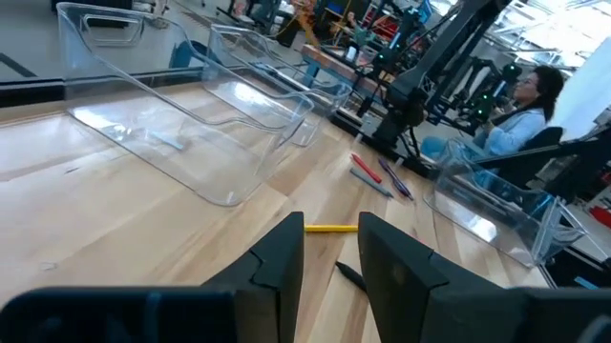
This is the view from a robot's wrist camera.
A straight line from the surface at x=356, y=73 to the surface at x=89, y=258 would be 1.651 meters long.
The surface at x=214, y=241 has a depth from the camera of 0.283 meters.
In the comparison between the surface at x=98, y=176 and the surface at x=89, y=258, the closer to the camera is the surface at x=89, y=258.
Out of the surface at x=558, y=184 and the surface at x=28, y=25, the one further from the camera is the surface at x=28, y=25.
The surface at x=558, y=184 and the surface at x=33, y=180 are 0.863 meters apart.
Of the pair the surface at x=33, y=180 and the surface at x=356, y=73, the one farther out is the surface at x=356, y=73.
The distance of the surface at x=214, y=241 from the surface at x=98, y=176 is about 0.123 meters.
